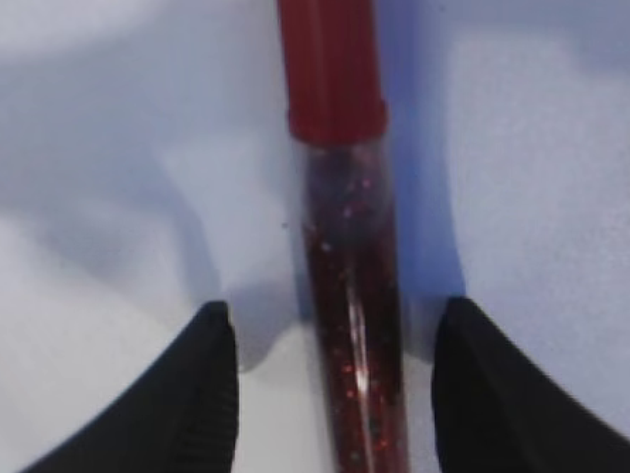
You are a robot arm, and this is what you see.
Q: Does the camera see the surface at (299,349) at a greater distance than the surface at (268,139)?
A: yes
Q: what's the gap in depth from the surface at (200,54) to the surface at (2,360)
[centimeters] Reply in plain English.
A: The distance from the camera to the surface at (2,360) minus the distance to the surface at (200,54) comes out to 3.7 centimetres.
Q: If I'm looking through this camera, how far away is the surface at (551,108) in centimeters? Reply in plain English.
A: The distance from the camera to the surface at (551,108) is 10.1 centimetres.
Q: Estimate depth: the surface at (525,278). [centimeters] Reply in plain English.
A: From the lens, the surface at (525,278) is about 11.9 centimetres away.
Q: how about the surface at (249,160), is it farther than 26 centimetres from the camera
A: no
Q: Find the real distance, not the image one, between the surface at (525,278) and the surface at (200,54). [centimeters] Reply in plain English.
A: The Euclidean distance from the surface at (525,278) to the surface at (200,54) measures 6.5 centimetres.
